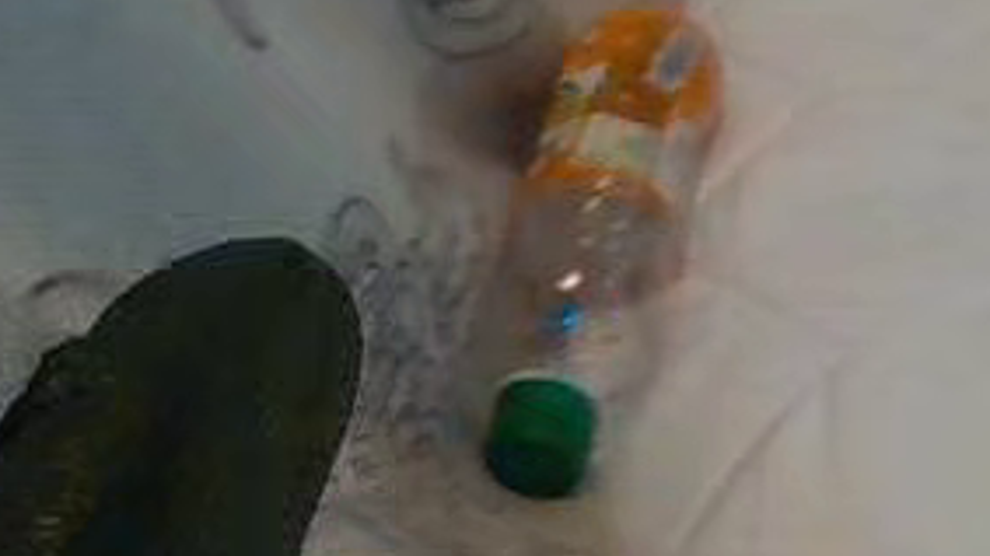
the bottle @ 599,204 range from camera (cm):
43.8
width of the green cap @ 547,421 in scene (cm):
2.8
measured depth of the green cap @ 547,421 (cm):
38.7
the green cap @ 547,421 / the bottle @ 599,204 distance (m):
0.079
